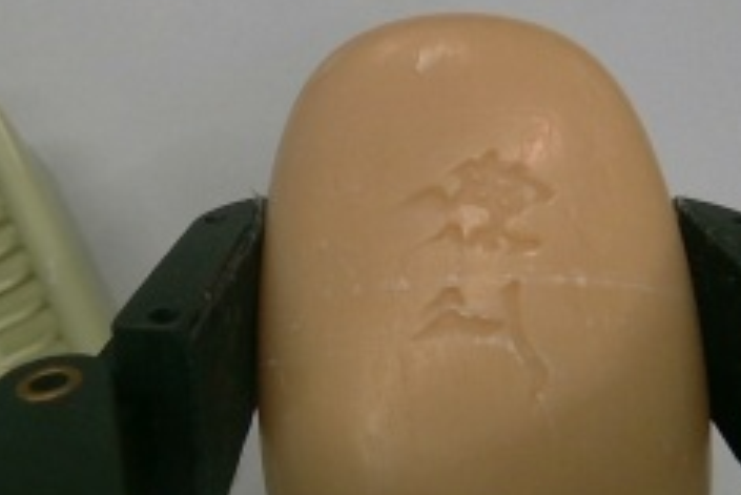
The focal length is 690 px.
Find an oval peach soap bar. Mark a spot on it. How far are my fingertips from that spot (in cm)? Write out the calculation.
Where the fingertips would meet: at (455, 253), depth ≈ 11.4 cm
Oval peach soap bar: at (484, 361), depth ≈ 7.1 cm
Forward = object depth - fingertip depth = 7.1 - 11.4 = -4.3 cm
Right of the fingertips ≈ -0.1 cm
Down from the fingertips ≈ 0.8 cm
Total distance = sqrt(forward^2 + right^2 + down^2) = sqrt((-4.3)^2 + (-0.1)^2 + 0.8^2) = 4.4 cm
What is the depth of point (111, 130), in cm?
21.1
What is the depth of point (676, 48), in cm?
24.5
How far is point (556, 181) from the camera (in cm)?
8.0
